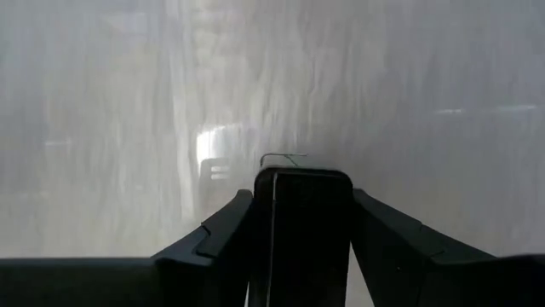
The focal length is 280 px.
> Please say distance from gripper finger tip until the dark boxy tin seen at column 302, row 230. A rough figure will do. Don't use digits.
two centimetres
